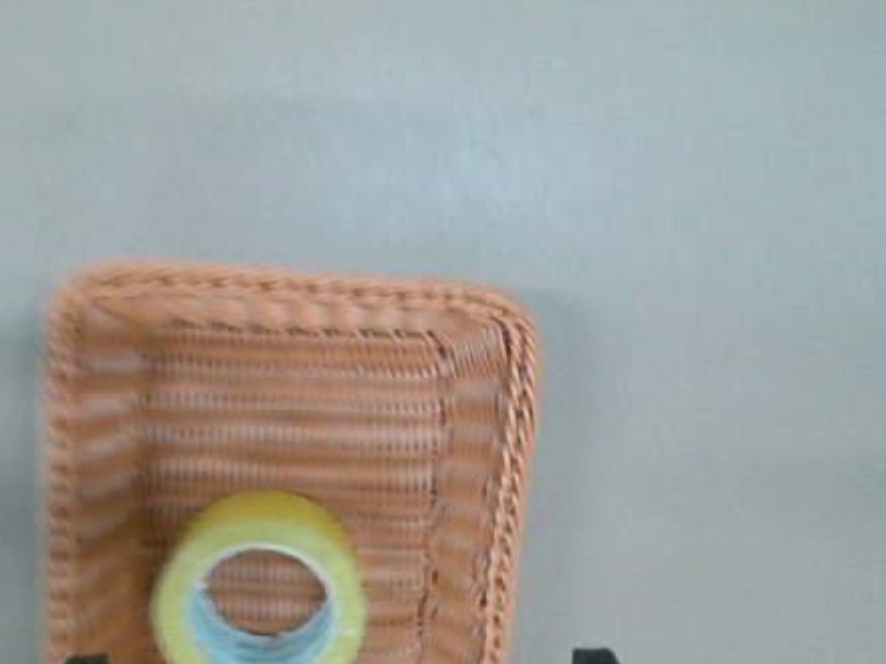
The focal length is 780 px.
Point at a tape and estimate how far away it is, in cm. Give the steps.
Position in the image: (259, 517)
Opposite edges: (152, 623), (359, 582)
Apparent size = sqrt((359 - 152)**2 + (623 - 582)**2) = 211 px
True size ~ 11.3 cm
Distance = focal length * true size / apparent size = 780 * 11.3 / 211 = 41.8 cm
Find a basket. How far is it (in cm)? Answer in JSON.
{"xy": [289, 380], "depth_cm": 43.9}
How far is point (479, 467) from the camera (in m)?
0.421
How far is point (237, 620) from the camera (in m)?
0.463
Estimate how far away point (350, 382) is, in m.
0.442
